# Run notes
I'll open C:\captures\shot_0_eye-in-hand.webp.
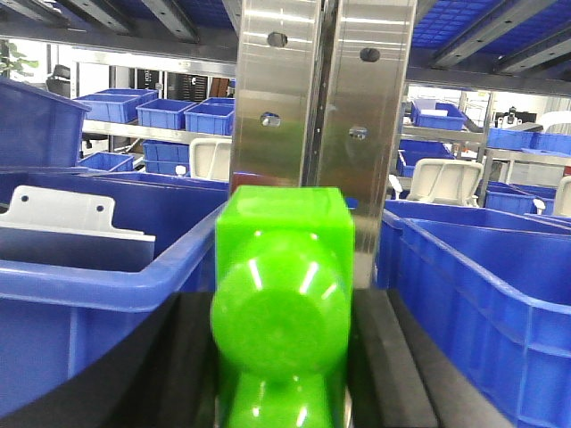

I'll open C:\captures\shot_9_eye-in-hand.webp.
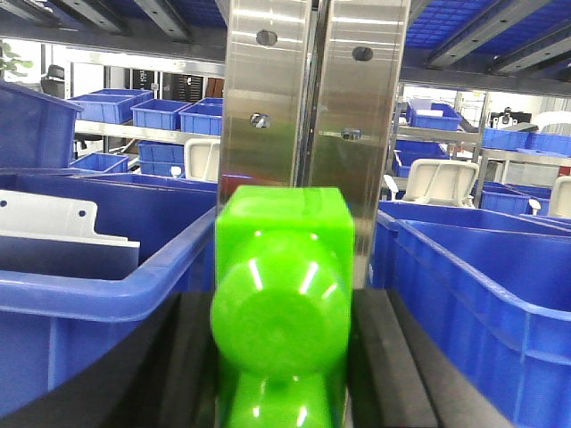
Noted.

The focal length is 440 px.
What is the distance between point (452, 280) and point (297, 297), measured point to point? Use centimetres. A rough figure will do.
approx. 33 cm
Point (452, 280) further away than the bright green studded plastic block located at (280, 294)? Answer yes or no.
yes
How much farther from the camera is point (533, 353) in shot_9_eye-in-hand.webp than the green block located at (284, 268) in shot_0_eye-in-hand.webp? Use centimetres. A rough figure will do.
16 cm
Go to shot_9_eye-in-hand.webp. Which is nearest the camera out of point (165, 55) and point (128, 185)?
point (128, 185)
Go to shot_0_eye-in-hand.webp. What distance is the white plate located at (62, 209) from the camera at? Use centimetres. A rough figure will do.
approx. 23 cm
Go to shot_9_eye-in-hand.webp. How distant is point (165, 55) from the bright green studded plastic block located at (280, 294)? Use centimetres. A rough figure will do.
approx. 96 cm
